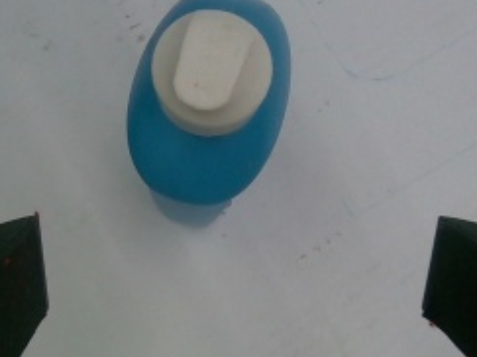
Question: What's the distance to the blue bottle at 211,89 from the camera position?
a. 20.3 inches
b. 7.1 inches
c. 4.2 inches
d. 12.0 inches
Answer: c. 4.2 inches

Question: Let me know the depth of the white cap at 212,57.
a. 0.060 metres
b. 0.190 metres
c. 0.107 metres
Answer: c. 0.107 metres

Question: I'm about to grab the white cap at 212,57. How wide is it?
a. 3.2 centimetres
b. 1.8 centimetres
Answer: a. 3.2 centimetres

